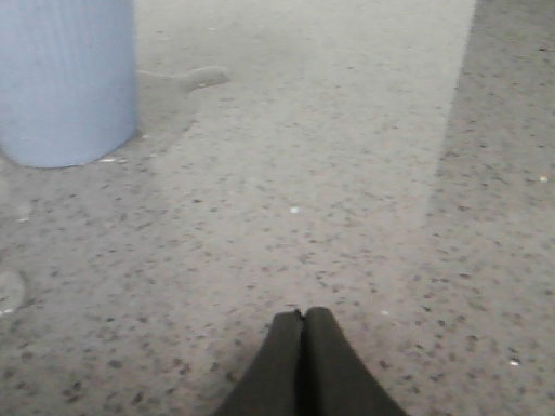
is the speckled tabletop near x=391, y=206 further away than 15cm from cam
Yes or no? yes
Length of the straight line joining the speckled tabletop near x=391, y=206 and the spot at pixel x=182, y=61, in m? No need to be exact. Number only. 0.16
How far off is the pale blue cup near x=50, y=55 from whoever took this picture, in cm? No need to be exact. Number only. 18
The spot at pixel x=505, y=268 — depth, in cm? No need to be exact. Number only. 18
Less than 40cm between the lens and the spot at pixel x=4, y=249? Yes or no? yes
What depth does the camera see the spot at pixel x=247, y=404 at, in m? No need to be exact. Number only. 0.08
